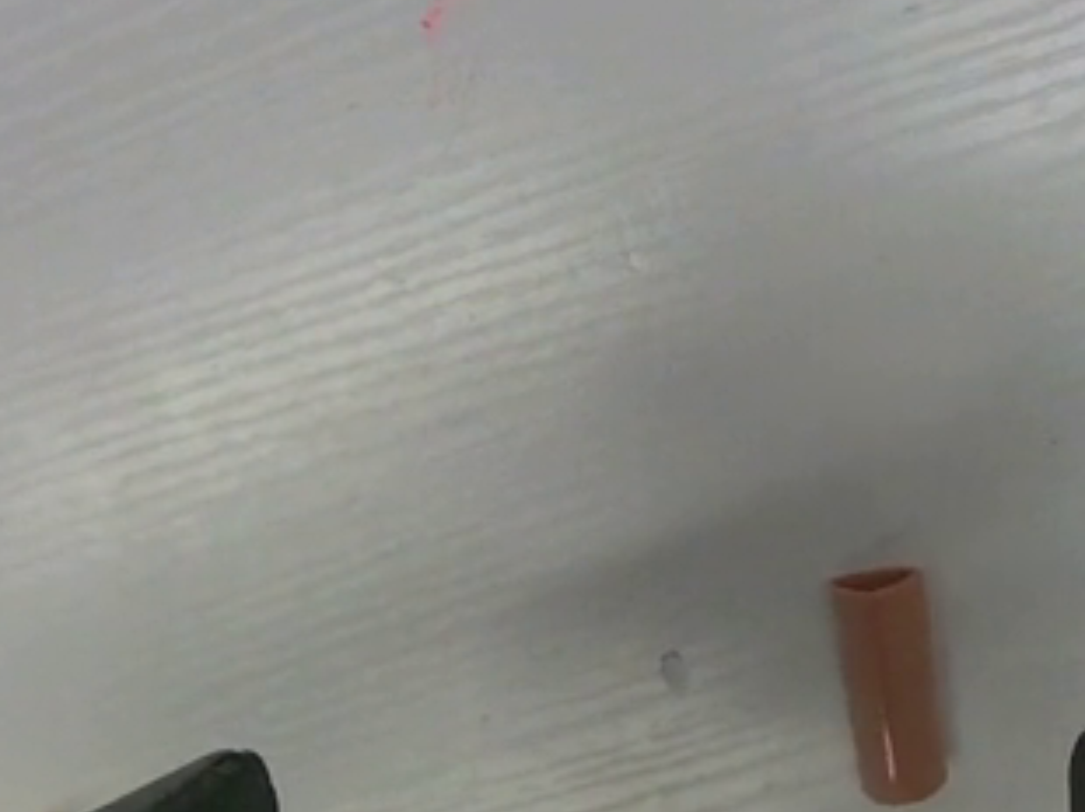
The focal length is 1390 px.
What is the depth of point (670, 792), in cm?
19.8
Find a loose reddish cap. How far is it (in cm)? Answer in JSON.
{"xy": [883, 680], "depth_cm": 18.2}
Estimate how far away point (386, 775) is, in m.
0.203
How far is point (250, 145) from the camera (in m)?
0.181
